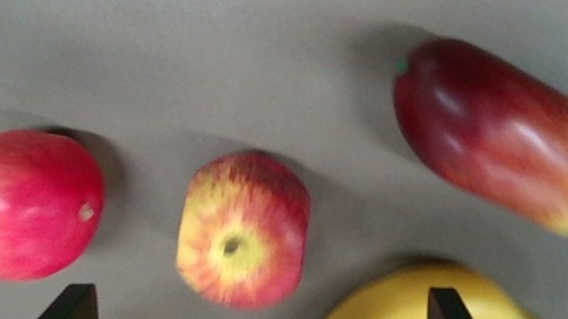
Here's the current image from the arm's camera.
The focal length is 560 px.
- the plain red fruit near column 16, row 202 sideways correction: left by 11.9 centimeters
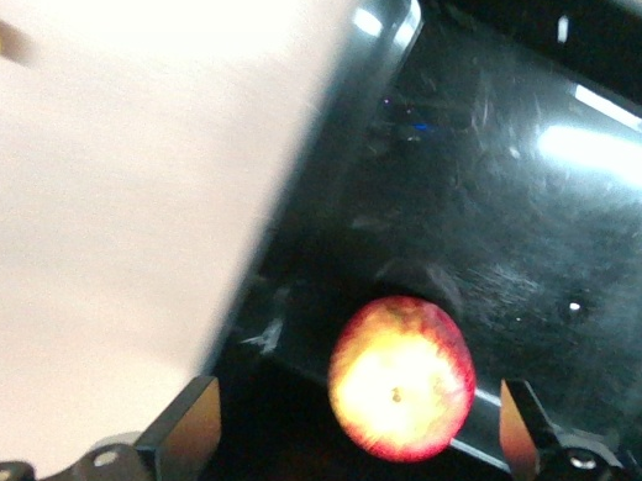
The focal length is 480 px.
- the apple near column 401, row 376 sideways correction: right by 1.6 centimeters
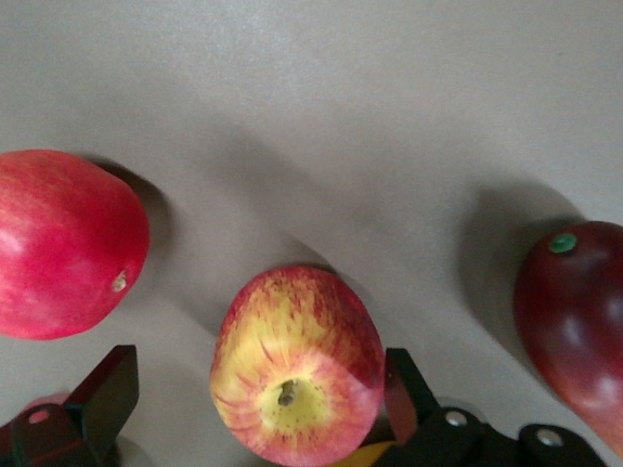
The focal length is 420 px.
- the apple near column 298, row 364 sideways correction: right by 1.4 centimeters
